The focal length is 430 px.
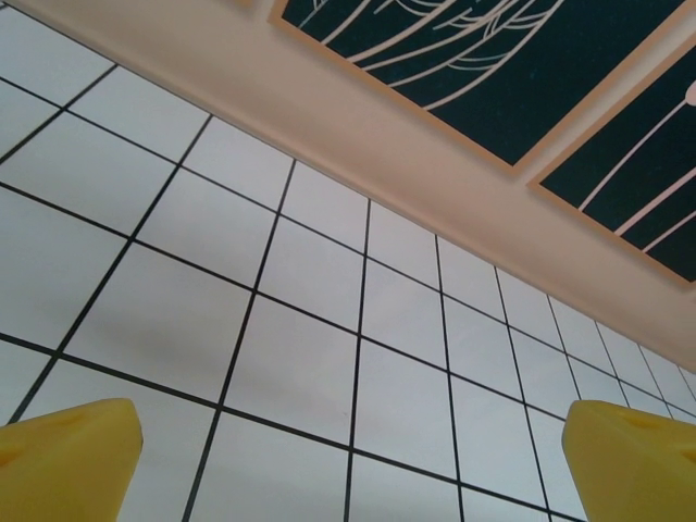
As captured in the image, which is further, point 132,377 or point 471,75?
point 471,75

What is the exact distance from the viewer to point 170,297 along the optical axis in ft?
1.007

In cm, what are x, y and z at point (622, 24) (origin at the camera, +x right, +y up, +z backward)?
(26.0, 22.4, -40.0)

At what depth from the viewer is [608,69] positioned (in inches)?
16.87

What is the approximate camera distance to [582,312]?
665 mm

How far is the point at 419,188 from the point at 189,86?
0.967 feet

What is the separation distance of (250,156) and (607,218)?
45.3 cm

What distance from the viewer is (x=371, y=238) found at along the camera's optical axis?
0.473 m

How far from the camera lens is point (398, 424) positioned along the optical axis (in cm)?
34.3

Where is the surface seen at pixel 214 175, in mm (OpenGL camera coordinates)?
(-124, 83, -405)

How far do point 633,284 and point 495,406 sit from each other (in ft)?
1.207

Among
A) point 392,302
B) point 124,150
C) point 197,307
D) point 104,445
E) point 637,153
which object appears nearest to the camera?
point 104,445

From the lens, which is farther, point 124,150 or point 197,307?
point 124,150

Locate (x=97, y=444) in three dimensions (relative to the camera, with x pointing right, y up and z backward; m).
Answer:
(-0.046, -0.033, -0.078)

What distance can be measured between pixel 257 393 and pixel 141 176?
20.6 cm

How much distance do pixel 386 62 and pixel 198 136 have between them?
0.206 m

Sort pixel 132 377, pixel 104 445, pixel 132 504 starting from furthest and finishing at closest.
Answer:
pixel 132 377, pixel 132 504, pixel 104 445

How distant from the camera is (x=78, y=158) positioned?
0.338 metres

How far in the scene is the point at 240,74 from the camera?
0.465 m

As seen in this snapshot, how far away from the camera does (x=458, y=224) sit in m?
0.580

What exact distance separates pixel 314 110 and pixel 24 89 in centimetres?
26.8

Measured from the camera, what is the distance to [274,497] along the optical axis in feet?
0.864

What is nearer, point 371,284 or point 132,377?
point 132,377
